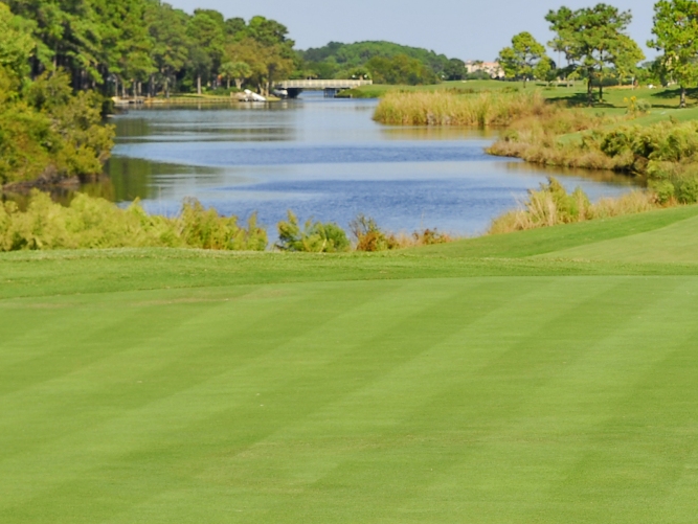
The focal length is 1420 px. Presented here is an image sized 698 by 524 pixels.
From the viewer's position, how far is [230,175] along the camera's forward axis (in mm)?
68460

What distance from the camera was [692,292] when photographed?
18.4 m

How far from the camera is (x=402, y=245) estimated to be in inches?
1428

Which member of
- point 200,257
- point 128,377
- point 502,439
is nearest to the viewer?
point 502,439

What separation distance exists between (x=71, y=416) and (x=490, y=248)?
19423 millimetres

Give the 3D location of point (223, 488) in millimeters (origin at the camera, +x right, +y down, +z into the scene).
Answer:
(-894, 1635, 10503)

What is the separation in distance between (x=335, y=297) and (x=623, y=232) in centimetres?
1581

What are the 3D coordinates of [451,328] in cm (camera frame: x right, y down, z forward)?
(117, 76, 1621)

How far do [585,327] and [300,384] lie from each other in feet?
12.1

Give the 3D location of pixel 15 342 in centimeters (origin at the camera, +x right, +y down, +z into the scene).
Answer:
(-383, 92, 1697)

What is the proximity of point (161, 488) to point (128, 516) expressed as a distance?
0.71 meters

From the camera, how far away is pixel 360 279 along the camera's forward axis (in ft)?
74.0

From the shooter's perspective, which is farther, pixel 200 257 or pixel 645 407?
pixel 200 257

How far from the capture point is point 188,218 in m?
35.1

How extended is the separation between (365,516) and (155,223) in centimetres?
2638

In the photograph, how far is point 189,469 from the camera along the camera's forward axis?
11.1m

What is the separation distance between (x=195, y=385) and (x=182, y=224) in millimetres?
21350

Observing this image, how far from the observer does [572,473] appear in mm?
10307

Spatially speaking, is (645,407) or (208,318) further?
(208,318)

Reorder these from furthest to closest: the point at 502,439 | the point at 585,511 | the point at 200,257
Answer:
the point at 200,257 > the point at 502,439 > the point at 585,511

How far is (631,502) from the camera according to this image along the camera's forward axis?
956 centimetres

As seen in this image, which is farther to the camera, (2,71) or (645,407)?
(2,71)

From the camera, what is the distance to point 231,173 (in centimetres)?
6991
